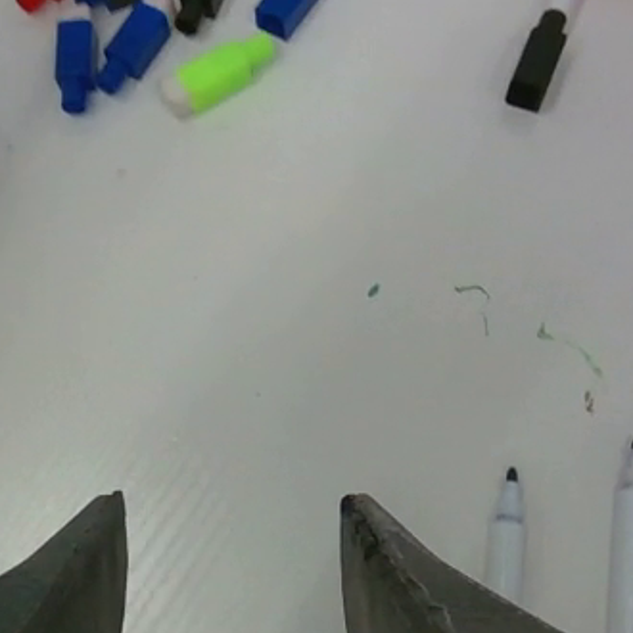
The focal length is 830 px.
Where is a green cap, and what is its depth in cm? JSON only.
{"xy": [219, 70], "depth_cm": 28.0}
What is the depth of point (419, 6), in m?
0.29
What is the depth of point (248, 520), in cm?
24.8
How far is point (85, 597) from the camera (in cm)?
10.2
